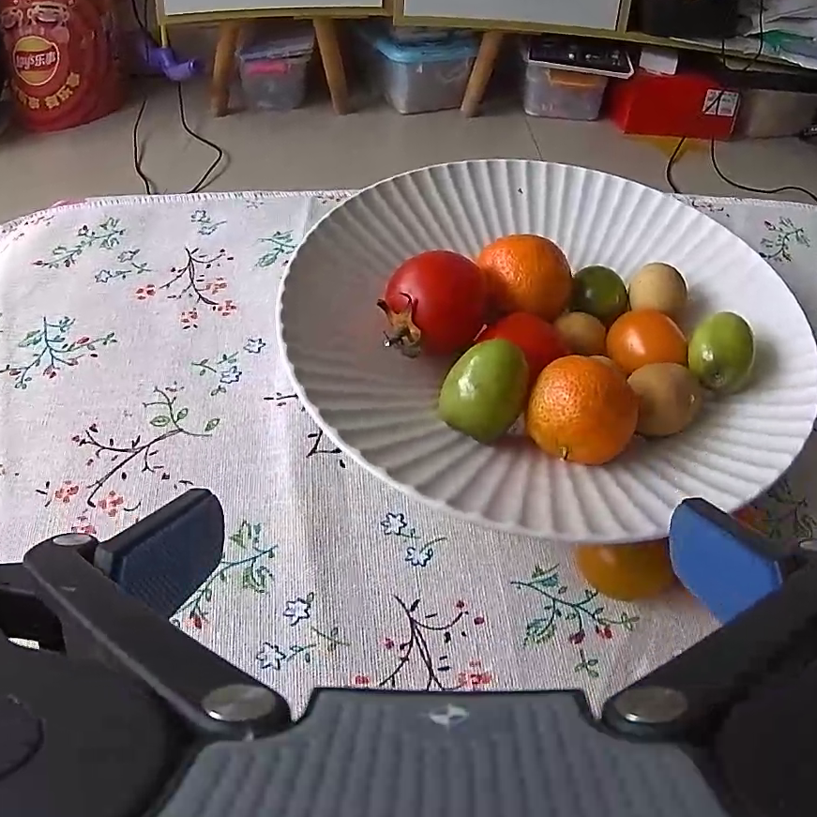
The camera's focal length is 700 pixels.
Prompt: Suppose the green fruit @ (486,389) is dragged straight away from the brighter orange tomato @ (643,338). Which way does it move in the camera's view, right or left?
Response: left

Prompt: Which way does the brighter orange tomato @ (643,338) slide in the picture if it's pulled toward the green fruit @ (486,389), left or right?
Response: left

